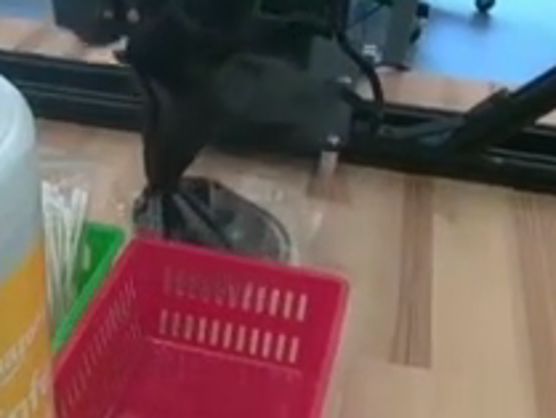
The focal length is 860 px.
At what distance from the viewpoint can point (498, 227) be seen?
599 millimetres

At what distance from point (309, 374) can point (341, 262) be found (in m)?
0.144

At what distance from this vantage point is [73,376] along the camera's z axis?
0.369m

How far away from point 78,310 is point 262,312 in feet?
0.328

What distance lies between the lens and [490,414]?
443mm

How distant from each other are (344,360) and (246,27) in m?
0.180

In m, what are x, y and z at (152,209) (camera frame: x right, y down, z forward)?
(-0.075, 0.000, 0.510)

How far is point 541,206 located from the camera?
0.628 meters

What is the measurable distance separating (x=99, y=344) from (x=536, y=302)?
271 mm

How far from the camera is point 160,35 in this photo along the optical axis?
0.426 meters

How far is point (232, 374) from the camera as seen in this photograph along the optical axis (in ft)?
1.453

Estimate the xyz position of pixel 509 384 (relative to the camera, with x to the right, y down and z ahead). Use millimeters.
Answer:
(122, 94, 465)

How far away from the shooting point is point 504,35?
3268 mm

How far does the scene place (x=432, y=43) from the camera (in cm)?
314.2

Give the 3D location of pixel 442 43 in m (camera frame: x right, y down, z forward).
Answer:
(0.556, -0.558, 3.150)

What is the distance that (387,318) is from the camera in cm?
50.2

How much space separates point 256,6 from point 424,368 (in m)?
0.207
